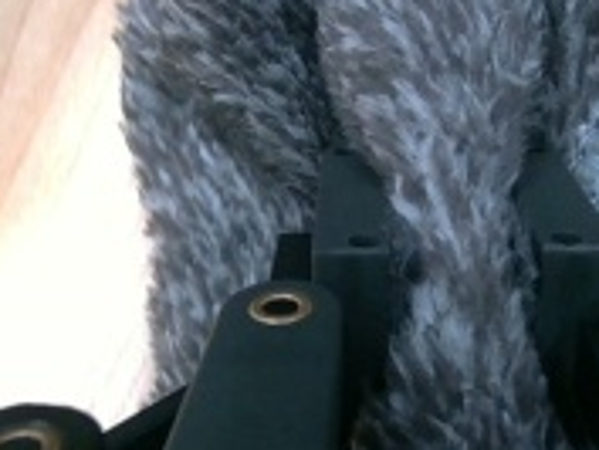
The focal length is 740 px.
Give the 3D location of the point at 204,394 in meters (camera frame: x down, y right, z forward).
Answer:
(0.015, -0.008, 0.066)

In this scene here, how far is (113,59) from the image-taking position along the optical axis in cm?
15.2

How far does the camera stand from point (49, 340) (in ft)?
0.424

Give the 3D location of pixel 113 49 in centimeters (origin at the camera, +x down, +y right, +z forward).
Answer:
(-3.6, -3.7, 15.3)

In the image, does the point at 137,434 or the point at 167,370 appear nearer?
the point at 137,434

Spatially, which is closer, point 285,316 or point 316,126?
point 285,316

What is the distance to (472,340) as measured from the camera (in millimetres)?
84

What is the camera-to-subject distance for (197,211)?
0.363 feet

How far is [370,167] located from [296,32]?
29 mm

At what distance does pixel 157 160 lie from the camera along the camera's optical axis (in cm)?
11.5

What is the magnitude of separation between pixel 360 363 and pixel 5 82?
0.104 m

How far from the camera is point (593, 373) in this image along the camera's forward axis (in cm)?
7.9

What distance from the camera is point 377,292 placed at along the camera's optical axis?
83 mm

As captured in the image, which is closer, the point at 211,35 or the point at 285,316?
the point at 285,316

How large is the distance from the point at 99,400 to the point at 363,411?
0.051 meters

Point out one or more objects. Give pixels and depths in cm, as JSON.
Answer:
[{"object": "grey fluffy cloth", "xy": [519, 35], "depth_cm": 10.1}]

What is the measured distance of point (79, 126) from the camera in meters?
0.146

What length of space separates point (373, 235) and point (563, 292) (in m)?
0.023
